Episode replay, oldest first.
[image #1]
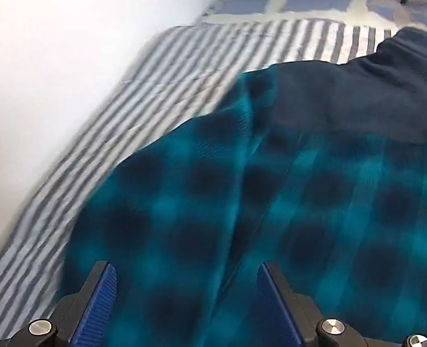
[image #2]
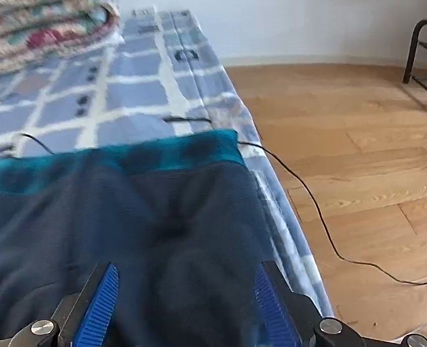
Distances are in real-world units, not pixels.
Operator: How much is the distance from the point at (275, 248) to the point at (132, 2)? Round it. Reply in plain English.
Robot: In the real scene, the point at (275, 248) and the point at (132, 2) are separated by 131 centimetres, point to point.
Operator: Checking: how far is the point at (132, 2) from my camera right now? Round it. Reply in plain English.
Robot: The point at (132, 2) lies at roughly 122 centimetres from the camera.
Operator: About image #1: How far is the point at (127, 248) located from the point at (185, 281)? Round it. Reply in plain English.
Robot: From the point at (127, 248) to the point at (185, 281) it is 6 centimetres.
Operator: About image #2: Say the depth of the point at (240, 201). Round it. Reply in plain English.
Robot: From the look of it, the point at (240, 201) is 26 centimetres from the camera.
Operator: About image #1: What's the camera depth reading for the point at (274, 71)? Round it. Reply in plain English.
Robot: From the lens, the point at (274, 71) is about 33 centimetres away.
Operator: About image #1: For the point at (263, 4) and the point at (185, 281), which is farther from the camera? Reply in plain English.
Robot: Between the point at (263, 4) and the point at (185, 281), the more distant from the lens is the point at (263, 4).
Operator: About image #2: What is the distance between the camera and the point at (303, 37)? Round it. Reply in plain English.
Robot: From where the picture was taken, the point at (303, 37) is about 147 centimetres away.
